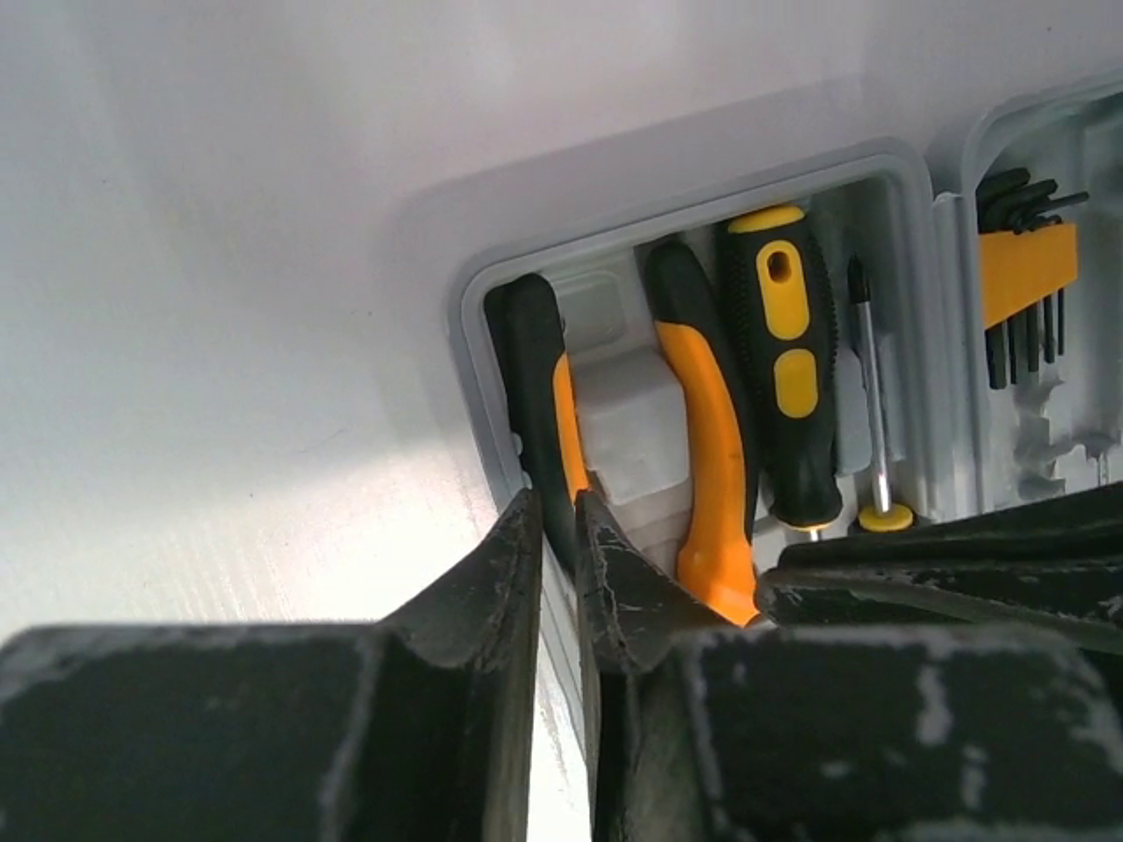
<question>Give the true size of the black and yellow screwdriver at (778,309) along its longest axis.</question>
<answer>Approximately 0.084 m</answer>
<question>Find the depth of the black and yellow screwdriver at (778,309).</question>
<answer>Approximately 0.159 m</answer>
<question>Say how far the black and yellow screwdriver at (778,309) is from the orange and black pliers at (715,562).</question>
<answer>Approximately 0.068 m</answer>
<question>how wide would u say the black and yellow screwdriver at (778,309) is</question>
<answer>Approximately 0.021 m</answer>
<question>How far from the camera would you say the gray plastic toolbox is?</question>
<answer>Approximately 0.190 m</answer>
